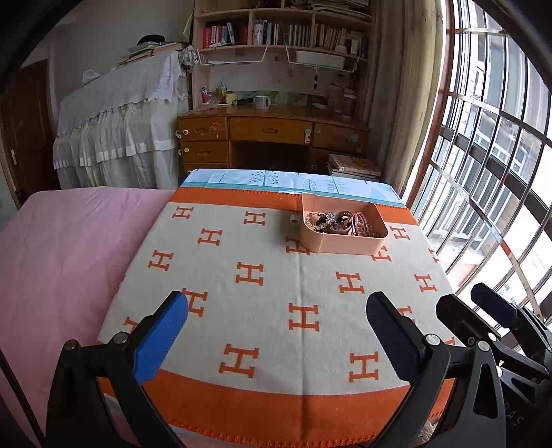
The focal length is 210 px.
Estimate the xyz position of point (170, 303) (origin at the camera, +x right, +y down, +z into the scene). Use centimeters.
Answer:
(-5.2, 3.5, 9.3)

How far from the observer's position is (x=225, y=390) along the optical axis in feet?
0.679

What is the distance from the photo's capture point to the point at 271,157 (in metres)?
1.486

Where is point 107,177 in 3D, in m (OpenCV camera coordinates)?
(-1.263, -0.426, 1.197)

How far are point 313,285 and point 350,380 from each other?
0.548 ft

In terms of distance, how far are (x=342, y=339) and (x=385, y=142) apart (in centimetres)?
105.5

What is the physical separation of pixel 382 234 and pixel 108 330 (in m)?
0.538

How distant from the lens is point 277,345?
261 mm

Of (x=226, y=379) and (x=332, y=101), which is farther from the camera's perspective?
(x=332, y=101)

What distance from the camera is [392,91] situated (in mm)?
786

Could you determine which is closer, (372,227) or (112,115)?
(372,227)

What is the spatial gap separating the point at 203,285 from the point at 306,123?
107.2 centimetres

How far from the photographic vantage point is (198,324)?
275 mm

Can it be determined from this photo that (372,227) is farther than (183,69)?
No

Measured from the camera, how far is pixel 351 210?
471 millimetres

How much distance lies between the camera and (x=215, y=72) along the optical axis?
4.176ft

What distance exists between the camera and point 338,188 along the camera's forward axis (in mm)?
586

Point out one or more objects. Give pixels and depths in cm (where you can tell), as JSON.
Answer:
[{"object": "pink rectangular plastic tray", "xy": [342, 241], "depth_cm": 37.2}, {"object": "pink bedsheet", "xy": [69, 248]}, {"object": "barred window", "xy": [490, 145]}]
